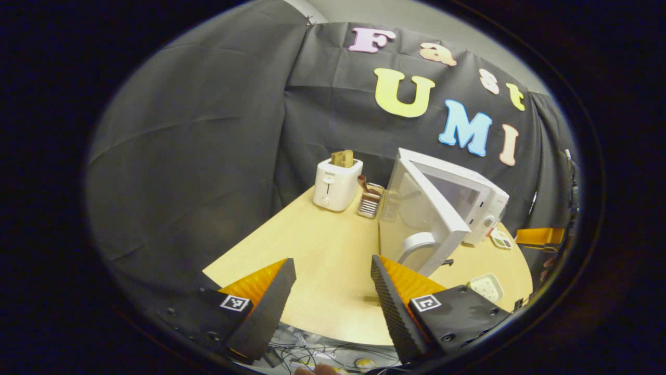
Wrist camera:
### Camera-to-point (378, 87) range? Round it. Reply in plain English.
That's 29 inches.

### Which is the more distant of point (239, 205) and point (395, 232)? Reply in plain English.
Point (239, 205) is further away.

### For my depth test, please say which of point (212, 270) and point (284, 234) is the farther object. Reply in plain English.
That's point (284, 234).

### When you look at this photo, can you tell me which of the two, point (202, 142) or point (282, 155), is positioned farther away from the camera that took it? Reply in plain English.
Point (282, 155) is further away.

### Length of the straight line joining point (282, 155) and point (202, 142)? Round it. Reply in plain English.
Approximately 21 inches.

